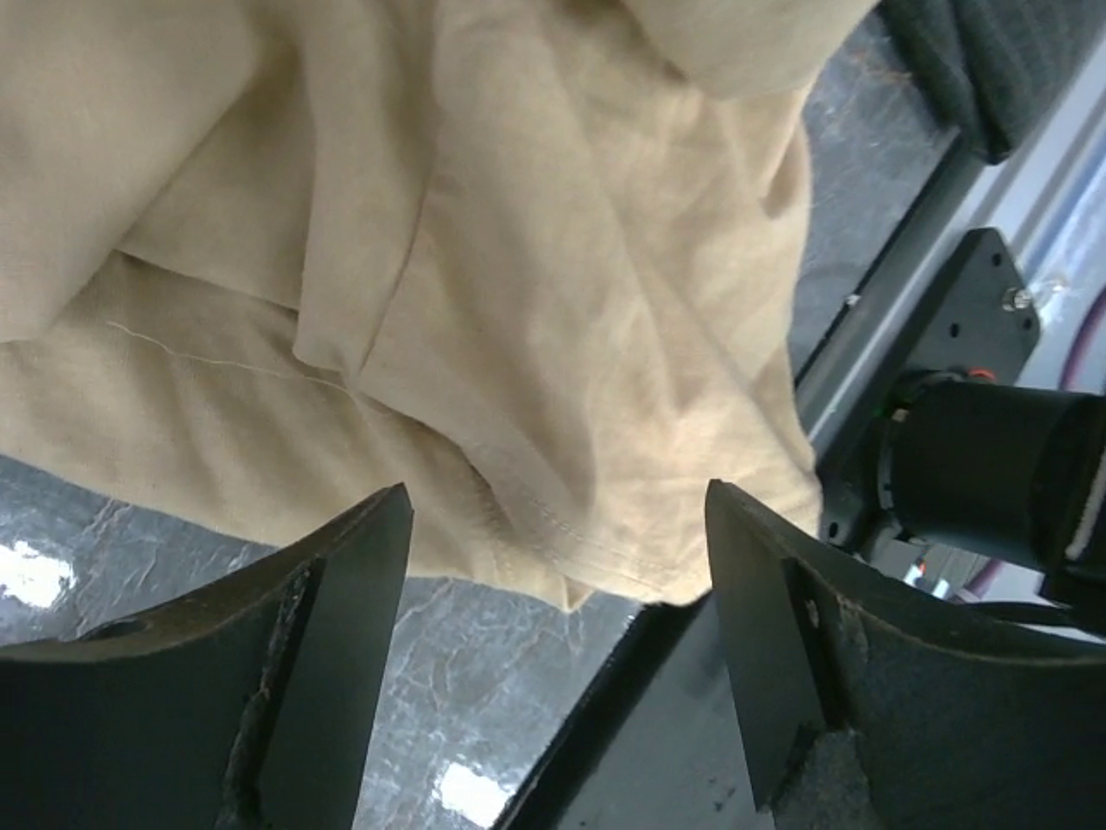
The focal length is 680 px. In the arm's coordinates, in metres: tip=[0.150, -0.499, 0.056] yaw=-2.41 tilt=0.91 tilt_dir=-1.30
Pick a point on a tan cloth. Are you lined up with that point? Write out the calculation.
Tan cloth: at (336, 249)
Spot straight below the gripper: (550, 500)
Gap right in the picture ~ -0.038 m
Gap up in the picture ~ 0.056 m
Picture right, in the arm's axes = (cos(yaw), sin(yaw)) = (cos(-2.41), sin(-2.41)) = (-0.744, -0.668)
Picture up, in the arm's axes = (-sin(yaw), cos(yaw)) = (0.668, -0.744)
Move = gap right * picture right + gap up * picture up = -0.038 * (-0.744, -0.668) + 0.056 * (0.668, -0.744) = (0.066, -0.016) m
New position = tip + move = (0.150, -0.499) + (0.066, -0.016) = (0.216, -0.515) m
Length of the move = sqrt(0.066**2 + (-0.016)**2) = 0.068 m
Lined up (within 0.02 m)? 0.068 >= 0.02, so no
